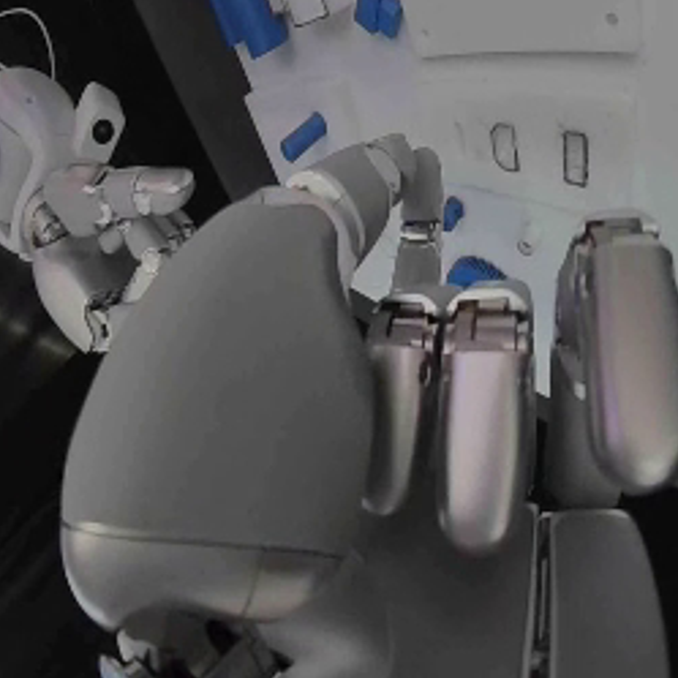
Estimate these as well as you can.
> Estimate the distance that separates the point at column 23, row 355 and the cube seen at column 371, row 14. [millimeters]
1257
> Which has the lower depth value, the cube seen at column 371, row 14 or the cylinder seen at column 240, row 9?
cube
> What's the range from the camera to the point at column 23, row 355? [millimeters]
901
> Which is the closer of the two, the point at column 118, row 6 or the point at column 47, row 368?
point at column 118, row 6
